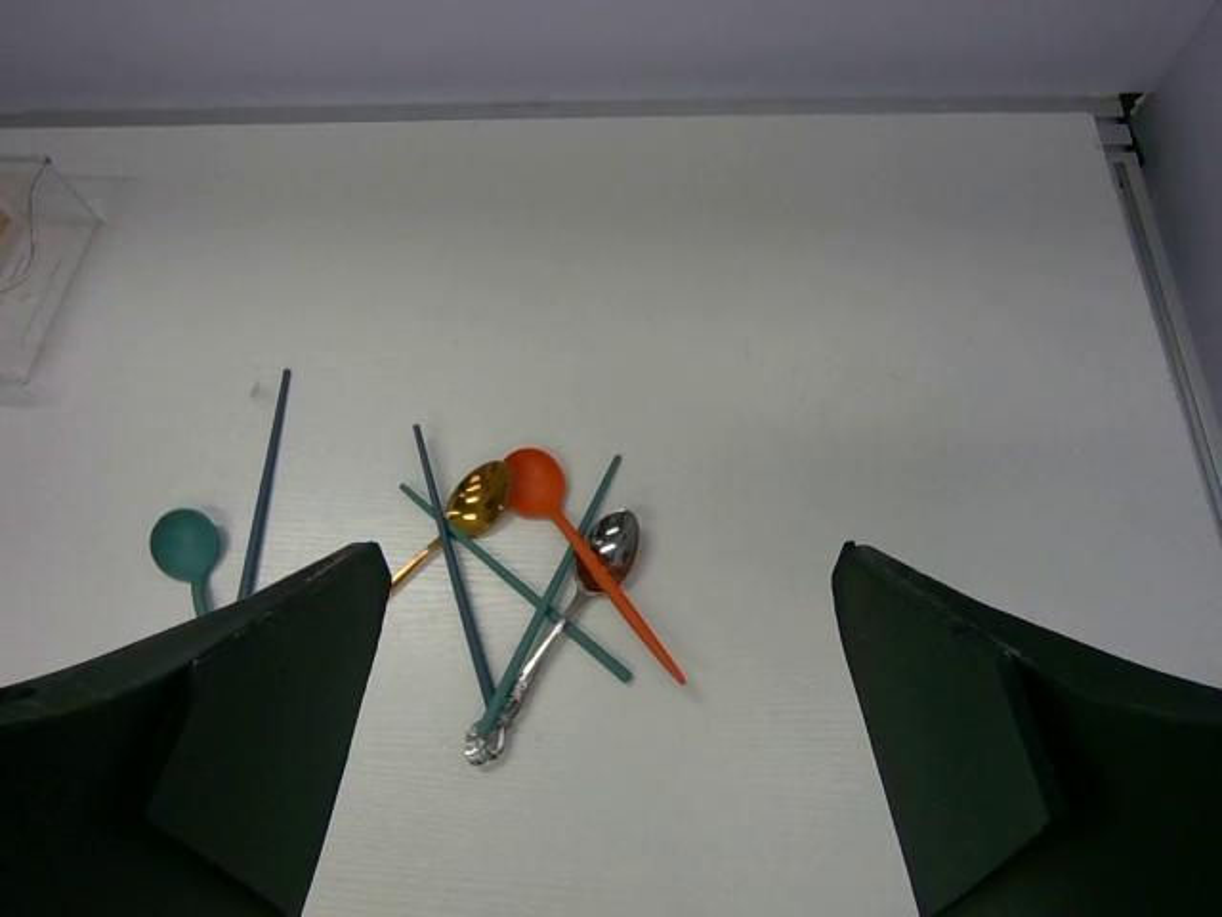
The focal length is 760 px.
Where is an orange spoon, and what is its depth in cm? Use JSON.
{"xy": [537, 495], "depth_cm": 46.5}
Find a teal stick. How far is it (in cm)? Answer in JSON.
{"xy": [493, 564], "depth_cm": 45.5}
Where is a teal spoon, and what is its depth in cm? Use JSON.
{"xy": [184, 543], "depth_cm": 46.5}
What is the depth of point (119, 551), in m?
0.478
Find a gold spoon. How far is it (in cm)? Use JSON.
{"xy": [478, 501], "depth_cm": 45.5}
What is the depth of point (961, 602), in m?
0.105
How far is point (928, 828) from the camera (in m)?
0.103
